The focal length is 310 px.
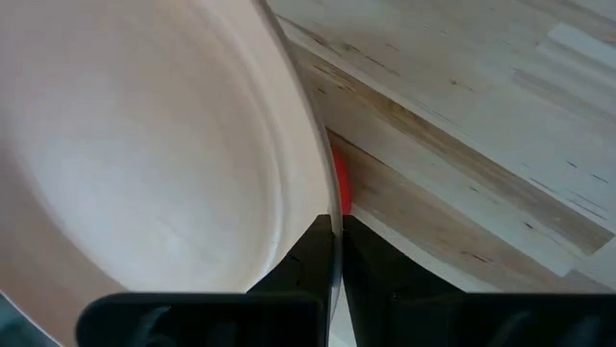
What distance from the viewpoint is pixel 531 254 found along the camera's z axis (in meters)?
0.23

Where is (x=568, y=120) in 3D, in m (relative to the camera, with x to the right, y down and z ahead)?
(0.165, -0.035, 0.196)

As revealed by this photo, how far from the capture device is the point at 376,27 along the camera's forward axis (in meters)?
0.22

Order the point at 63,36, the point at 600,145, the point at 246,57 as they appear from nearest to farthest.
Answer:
the point at 246,57
the point at 63,36
the point at 600,145

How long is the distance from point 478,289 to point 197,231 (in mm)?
220

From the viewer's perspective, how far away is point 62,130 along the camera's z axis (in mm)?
170

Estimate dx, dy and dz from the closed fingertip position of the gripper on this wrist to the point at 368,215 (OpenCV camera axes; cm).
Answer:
(3.9, 1.4, 15.7)

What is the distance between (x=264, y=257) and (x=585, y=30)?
0.23 meters

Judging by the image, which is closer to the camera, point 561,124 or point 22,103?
point 22,103

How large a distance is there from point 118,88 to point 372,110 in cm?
16.8

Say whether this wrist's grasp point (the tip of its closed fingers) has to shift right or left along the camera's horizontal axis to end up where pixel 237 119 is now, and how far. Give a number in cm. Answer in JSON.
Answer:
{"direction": "left", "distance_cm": 4.0}

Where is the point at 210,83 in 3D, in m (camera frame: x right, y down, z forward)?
(-0.040, -0.038, 0.126)

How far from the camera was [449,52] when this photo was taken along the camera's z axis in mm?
211

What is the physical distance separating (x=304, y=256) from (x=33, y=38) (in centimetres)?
17.0

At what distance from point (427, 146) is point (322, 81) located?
0.10 meters

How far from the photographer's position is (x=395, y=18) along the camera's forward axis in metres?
0.22

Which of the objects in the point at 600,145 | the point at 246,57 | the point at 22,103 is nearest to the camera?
the point at 246,57

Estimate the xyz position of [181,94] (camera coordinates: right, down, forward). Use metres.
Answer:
(-0.056, -0.035, 0.135)

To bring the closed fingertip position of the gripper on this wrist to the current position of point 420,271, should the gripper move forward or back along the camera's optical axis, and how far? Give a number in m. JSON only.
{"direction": "back", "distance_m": 0.043}

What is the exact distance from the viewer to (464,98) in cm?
21.5

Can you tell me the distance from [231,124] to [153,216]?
0.263 feet

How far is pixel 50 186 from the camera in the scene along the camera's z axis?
19.2 cm

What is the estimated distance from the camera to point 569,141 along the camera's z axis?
0.20 metres

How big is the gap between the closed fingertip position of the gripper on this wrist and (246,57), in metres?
0.07

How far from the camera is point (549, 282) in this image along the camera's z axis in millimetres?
226

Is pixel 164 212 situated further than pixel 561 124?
No

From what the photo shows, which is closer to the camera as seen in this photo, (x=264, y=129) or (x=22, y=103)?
(x=264, y=129)
